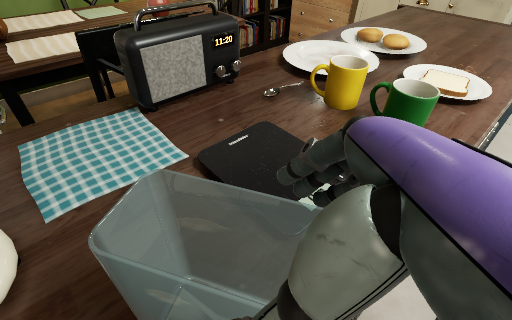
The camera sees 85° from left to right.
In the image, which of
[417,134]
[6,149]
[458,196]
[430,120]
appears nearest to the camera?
[458,196]

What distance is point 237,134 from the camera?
50.6cm

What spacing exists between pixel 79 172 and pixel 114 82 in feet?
8.52

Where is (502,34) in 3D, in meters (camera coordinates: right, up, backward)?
(0.952, 0.485, -1.072)

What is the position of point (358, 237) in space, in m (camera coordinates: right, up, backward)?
(0.028, -0.021, -0.076)

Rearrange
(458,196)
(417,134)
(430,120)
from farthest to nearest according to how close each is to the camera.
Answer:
(430,120), (417,134), (458,196)

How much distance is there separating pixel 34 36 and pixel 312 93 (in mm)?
1512

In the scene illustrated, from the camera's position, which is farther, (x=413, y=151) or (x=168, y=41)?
(x=168, y=41)

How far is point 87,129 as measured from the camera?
0.54 meters

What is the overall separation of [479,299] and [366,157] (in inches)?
2.10

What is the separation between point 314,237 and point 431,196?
35mm

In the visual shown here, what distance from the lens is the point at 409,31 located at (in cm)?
107.7

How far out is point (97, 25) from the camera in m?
1.55

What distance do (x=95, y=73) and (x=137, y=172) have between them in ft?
2.24

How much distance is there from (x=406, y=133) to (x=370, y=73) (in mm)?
765

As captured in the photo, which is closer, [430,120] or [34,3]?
[430,120]

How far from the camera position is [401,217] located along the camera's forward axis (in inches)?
2.78

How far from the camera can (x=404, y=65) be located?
2.679 feet

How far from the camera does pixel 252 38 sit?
326.2 centimetres

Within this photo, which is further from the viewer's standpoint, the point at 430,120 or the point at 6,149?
the point at 430,120

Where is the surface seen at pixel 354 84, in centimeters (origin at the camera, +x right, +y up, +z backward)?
(20.2, 15.5, -56.9)

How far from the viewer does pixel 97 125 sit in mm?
548

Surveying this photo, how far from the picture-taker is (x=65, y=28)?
150.0cm
